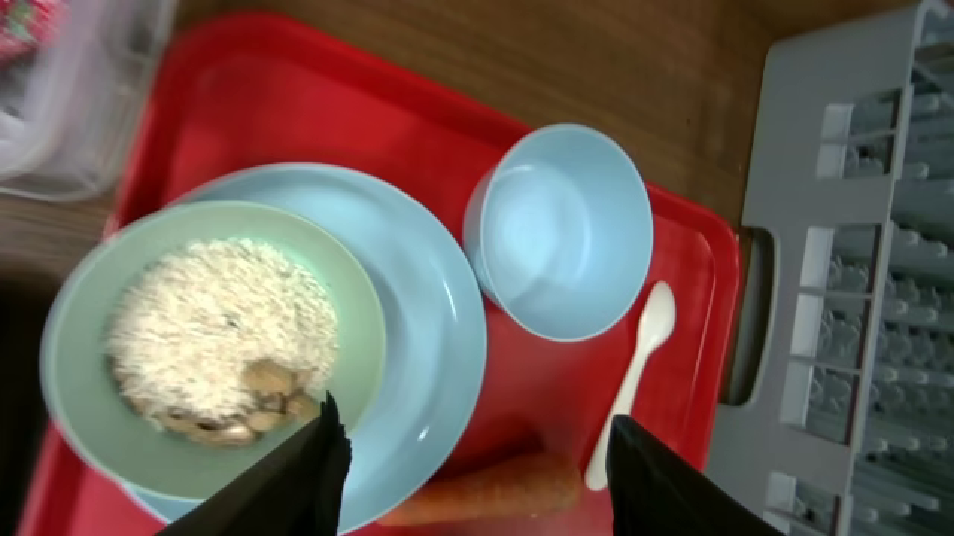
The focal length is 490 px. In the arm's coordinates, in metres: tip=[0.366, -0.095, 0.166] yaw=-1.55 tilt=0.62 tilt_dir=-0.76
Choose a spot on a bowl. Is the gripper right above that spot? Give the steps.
Bowl: pixel (558, 221)
Going straight down, the gripper lands at: (327, 326)
Offset right in the image: about 0.148 m
Offset up in the image: about 0.059 m
Image right, in the arm's axes = (cos(yaw), sin(yaw)) = (cos(-1.55), sin(-1.55)) = (0.021, -1.000)
Image up, in the arm's axes = (-sin(yaw), cos(yaw)) = (1.000, 0.021)
Move = offset right * image right + offset up * image up = 0.148 * (0.021, -1.000) + 0.059 * (1.000, 0.021) = (0.062, -0.147) m
New position = tip + move = (0.366, -0.095) + (0.062, -0.147) = (0.428, -0.242) m
Length of the move = sqrt(0.062^2 + (-0.147)^2) = 0.160 m
Lined up (within 0.02 m)? 0.160 >= 0.02, so no
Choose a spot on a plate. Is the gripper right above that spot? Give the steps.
Plate: pixel (382, 224)
Going straight down, the gripper lands at: (327, 326)
Offset right in the image: about 0.030 m
Offset up in the image: about 0.052 m
Image right, in the arm's axes = (cos(yaw), sin(yaw)) = (cos(-1.55), sin(-1.55)) = (0.021, -1.000)
Image up, in the arm's axes = (-sin(yaw), cos(yaw)) = (1.000, 0.021)
Move = offset right * image right + offset up * image up = 0.030 * (0.021, -1.000) + 0.052 * (1.000, 0.021) = (0.053, -0.029) m
New position = tip + move = (0.366, -0.095) + (0.053, -0.029) = (0.419, -0.124) m
Length of the move = sqrt(0.053^2 + (-0.029)^2) = 0.060 m
Lined up (within 0.02 m)? 0.060 >= 0.02, so no
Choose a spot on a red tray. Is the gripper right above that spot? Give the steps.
Red tray: pixel (270, 96)
Going straight down, the gripper lands at: (327, 326)
Offset right in the image: about -0.026 m
Offset up in the image: about 0.114 m
Image right, in the arm's axes = (cos(yaw), sin(yaw)) = (cos(-1.55), sin(-1.55)) = (0.021, -1.000)
Image up, in the arm's axes = (-sin(yaw), cos(yaw)) = (1.000, 0.021)
Move = offset right * image right + offset up * image up = -0.026 * (0.021, -1.000) + 0.114 * (1.000, 0.021) = (0.113, 0.028) m
New position = tip + move = (0.366, -0.095) + (0.113, 0.028) = (0.479, -0.067) m
Length of the move = sqrt(0.113^2 + 0.028^2) = 0.116 m
Lined up (within 0.02 m)? 0.116 >= 0.02, so no
